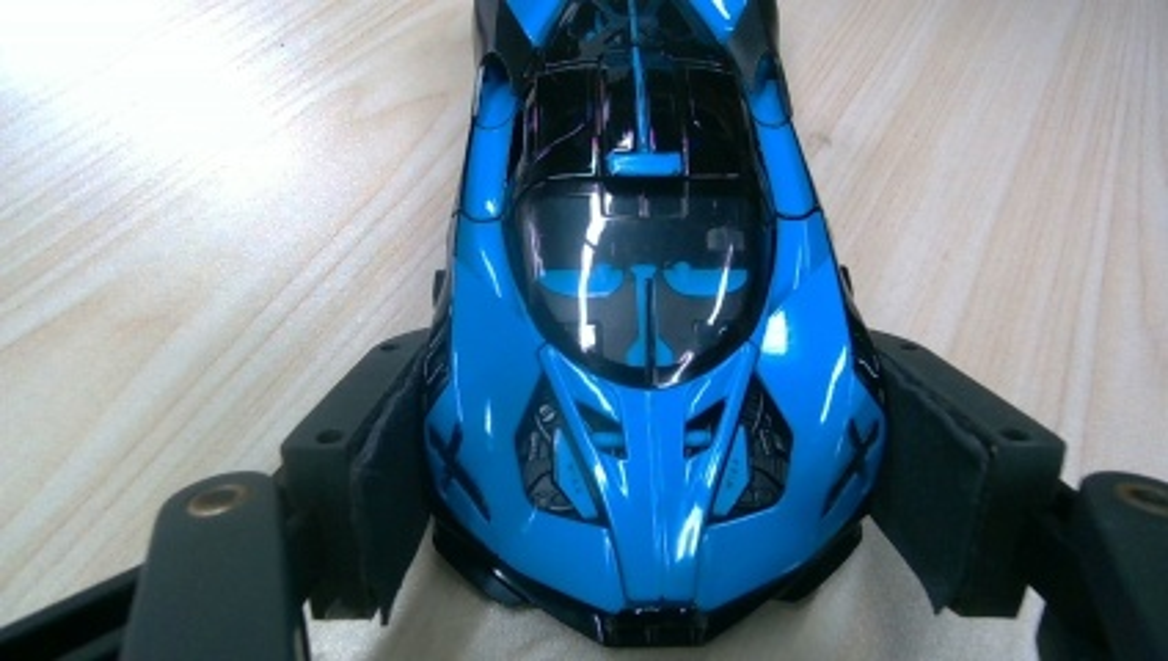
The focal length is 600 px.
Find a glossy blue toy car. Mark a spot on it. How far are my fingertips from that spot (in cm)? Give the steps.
Where the fingertips would meet: pixel (635, 370), depth ~ 11.4 cm
Glossy blue toy car: pixel (654, 414), depth ~ 8.5 cm
Ahead = object depth - fingertip depth = 8.5 - 11.4 = -2.9 cm
Right of the fingertips ~ 0.0 cm
Down from the fingertips ~ 0.4 cm
Distance = sqrt(ahead**2 + right**2 + down**2) = sqrt((-2.9)**2 + 0.0**2 + 0.4**2) = 2.9 cm
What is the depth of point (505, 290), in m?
0.094
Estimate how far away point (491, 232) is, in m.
0.100
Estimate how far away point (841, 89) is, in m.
0.155
